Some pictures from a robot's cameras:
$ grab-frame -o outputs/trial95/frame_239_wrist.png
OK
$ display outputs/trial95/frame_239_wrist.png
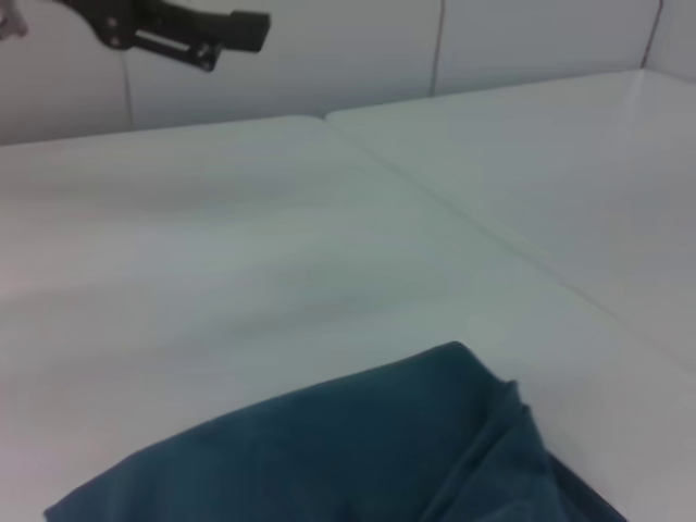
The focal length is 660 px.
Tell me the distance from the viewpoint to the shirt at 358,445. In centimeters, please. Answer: It's 32 cm away.
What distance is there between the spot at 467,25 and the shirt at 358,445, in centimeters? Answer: Roughly 77 cm in a straight line.
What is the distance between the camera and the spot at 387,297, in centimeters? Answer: Close to 48 cm.
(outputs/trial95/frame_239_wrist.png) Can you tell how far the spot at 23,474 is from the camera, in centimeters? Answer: 32 cm.
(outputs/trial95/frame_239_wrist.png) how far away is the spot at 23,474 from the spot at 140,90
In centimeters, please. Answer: approx 55 cm
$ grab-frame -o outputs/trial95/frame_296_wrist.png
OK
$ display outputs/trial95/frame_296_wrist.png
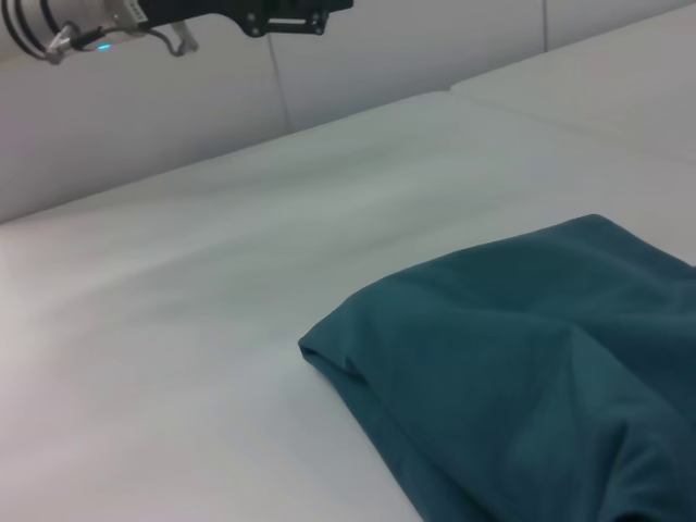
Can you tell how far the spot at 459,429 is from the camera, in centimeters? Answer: 30 cm.
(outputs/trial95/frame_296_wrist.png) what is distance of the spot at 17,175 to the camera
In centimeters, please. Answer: Roughly 83 cm from the viewpoint.
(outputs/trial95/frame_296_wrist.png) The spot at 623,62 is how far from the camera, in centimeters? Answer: Around 87 cm.
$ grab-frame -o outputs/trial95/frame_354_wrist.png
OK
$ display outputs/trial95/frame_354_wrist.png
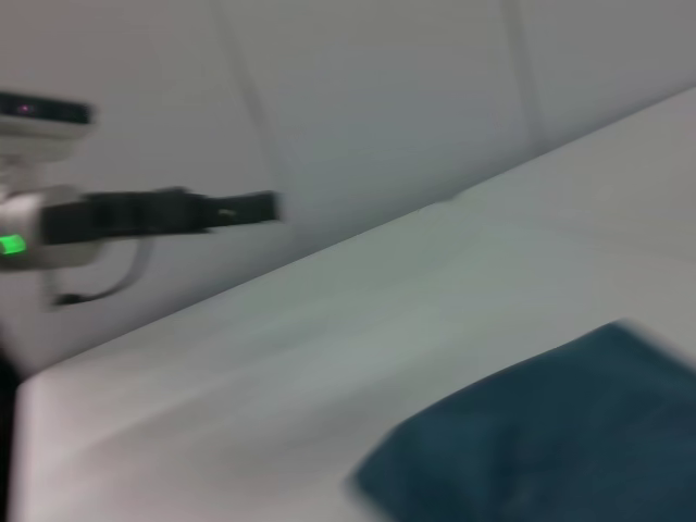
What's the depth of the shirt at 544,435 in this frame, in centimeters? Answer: Somewhere near 39 cm.
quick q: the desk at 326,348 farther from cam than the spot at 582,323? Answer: Yes.
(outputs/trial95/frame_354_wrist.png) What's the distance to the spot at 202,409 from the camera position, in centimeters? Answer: The camera is 59 cm from the spot at 202,409.
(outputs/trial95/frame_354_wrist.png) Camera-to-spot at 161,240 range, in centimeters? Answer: Approximately 89 cm.
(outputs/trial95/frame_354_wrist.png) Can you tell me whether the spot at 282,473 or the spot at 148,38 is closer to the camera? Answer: That would be the spot at 282,473.
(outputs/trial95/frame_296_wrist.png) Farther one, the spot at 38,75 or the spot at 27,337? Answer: Farther: the spot at 38,75
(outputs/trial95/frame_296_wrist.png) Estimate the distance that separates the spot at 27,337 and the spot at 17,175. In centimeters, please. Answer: 38 cm
